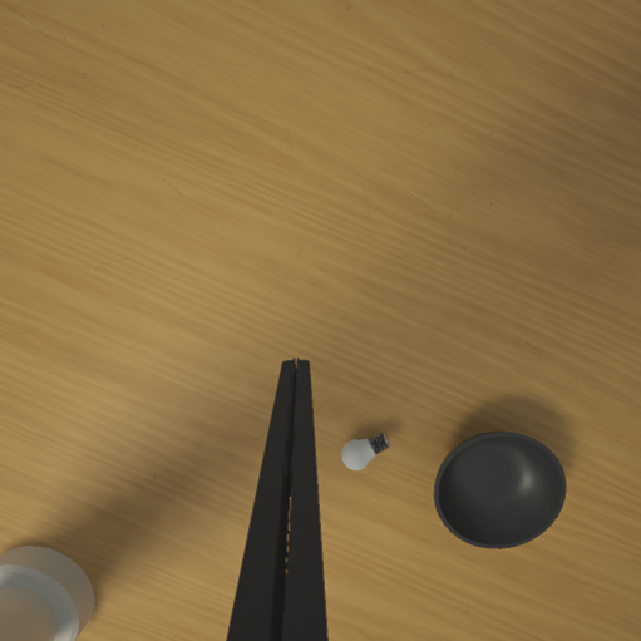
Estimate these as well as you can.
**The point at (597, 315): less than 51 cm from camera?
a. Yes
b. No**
a. Yes

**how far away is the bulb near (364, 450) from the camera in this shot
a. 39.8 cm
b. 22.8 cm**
b. 22.8 cm

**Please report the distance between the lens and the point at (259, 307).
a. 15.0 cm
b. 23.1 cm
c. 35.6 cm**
b. 23.1 cm

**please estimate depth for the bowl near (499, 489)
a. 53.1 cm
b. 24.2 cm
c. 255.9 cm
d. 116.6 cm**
b. 24.2 cm

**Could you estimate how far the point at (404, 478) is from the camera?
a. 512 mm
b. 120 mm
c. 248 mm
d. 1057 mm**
c. 248 mm

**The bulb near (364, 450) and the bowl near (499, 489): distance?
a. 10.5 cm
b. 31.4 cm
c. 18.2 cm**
a. 10.5 cm

